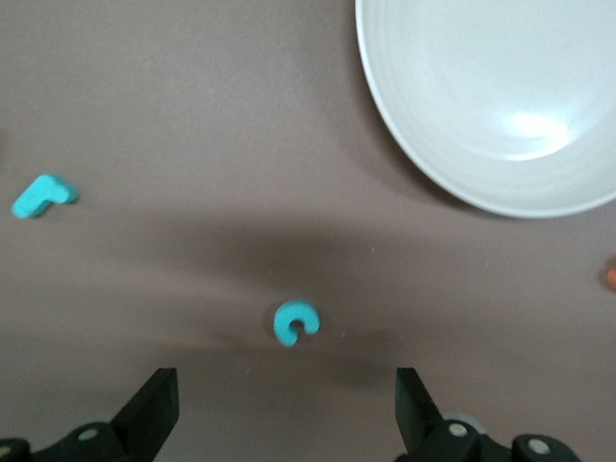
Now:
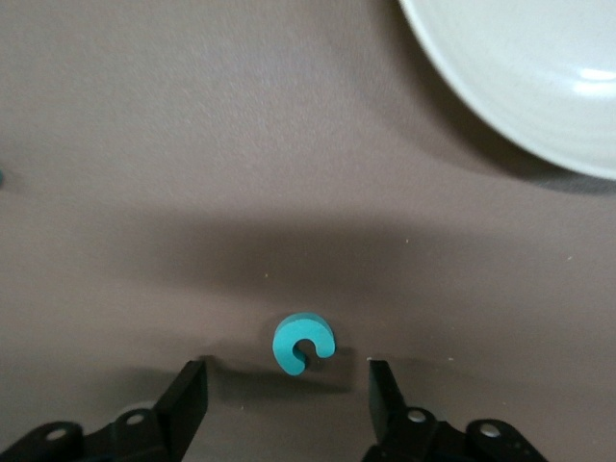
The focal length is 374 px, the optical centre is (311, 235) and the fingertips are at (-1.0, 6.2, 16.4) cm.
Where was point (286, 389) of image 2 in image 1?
[283, 356]
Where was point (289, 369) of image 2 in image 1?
[284, 341]
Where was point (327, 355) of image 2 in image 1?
[313, 332]
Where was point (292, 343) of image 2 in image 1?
[287, 322]
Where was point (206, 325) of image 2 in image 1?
[222, 309]
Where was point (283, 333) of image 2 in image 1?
[281, 315]
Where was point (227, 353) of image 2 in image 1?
[238, 330]
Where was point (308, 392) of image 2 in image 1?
[299, 359]
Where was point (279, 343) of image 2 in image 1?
[278, 322]
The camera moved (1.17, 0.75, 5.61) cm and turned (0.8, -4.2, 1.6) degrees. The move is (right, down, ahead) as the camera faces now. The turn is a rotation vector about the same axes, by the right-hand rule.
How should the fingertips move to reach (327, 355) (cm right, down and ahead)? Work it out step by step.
Same point in image 1: (313, 332)
Lens distortion: small
Corrected for the turn = (313, 332) rotated by (-0.8, 4.2, -1.6) degrees = (343, 337)
Shift in y = 337 - 355 = -18 px
Pixels from centre = 337 - 235 = 102 px
Depth = (focal length * move down - pixels from centre * move ahead) / shift = (374 * 0.75 - 102 * 5.61) / (-18) = (280.5 - 572.22) / (-18) = -291.72 / (-18) = 16.2 cm
Right of the camera = (x - centre x) * depth / focal length = (327 - 311) * 16.2 / 374 = 0.7 cm
Down from the camera = (y - centre y) * depth / focal length = (355 - 235) * 16.2 / 374 = 5.2 cm
Offset = (right, down, depth) - fingertips = (0.7, 5.2, 16.2) - (-1.0, 6.2, 16.4) = (1.7, -1.0, -0.2) cm
Between the fingers? yes
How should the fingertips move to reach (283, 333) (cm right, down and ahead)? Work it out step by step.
Same point in image 1: (281, 315)
Lens distortion: small
Corrected for the turn = (281, 315) rotated by (-0.8, 4.2, -1.6) degrees = (311, 321)
Shift in x = 311 - 283 = 28 px
Pixels from centre = 311 - 311 = 0 px
Depth = (focal length * move right - pixels from centre * move ahead) / shift = (374 * 1.17 - 0 * 5.61) / 28 = (437.58 - 0) / 28 = 437.58 / 28 = 15.6 cm
Right of the camera = (x - centre x) * depth / focal length = (283 - 311) * 15.6 / 374 = -1.2 cm
Down from the camera = (y - centre y) * depth / focal length = (333 - 235) * 15.6 / 374 = 4.1 cm
Offset = (right, down, depth) - fingertips = (-1.2, 4.1, 15.6) - (-1.0, 6.2, 16.4) = (-0.2, -2.1, -0.8) cm
Between the fingers? no
